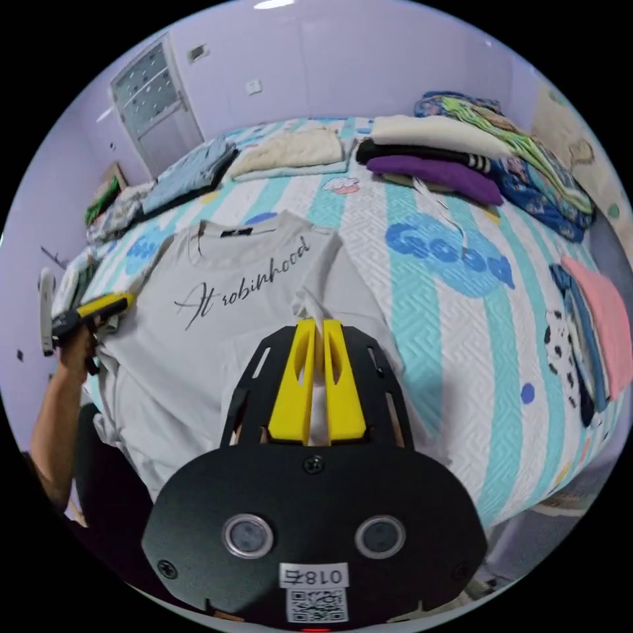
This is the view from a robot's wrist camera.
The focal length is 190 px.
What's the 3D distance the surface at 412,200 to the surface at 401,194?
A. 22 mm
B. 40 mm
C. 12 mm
A. 22 mm
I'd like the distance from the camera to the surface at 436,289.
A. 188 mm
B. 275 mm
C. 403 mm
A. 188 mm
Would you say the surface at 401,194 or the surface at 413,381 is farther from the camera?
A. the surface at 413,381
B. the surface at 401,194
B. the surface at 401,194
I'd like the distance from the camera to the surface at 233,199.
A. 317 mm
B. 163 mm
A. 317 mm
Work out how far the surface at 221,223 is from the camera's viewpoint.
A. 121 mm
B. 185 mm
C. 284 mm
C. 284 mm
